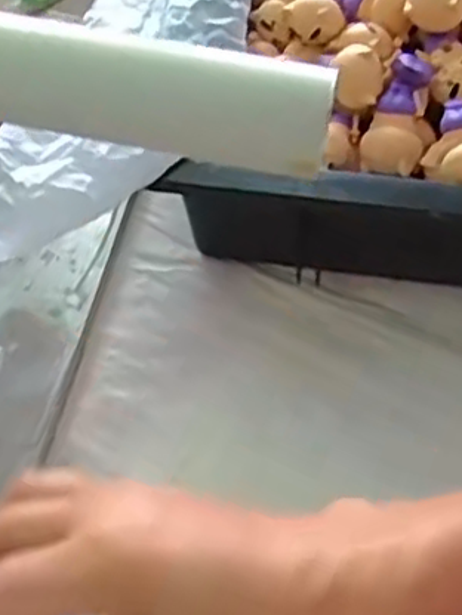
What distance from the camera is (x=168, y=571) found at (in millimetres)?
291

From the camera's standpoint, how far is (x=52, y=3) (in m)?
0.605

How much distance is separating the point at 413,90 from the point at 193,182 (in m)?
0.118

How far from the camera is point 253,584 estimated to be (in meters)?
0.295

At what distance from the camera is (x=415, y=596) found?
1.008 ft

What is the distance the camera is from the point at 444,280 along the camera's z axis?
45.8cm

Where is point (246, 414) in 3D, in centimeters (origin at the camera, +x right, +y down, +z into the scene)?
(0.7, 4.9, 44.2)

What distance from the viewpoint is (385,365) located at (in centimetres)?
44.7

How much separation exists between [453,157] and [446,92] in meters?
0.048

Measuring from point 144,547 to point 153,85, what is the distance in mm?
178

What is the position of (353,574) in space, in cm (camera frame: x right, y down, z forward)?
(3.9, 8.2, 30.2)

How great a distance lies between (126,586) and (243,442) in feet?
0.515

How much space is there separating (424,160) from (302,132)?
10.98 inches

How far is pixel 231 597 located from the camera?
0.293 metres

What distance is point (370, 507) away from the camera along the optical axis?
0.331 meters

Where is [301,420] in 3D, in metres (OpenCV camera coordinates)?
(0.034, 0.052, 0.442)

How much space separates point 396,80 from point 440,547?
8.48 inches

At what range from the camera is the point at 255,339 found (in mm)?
455
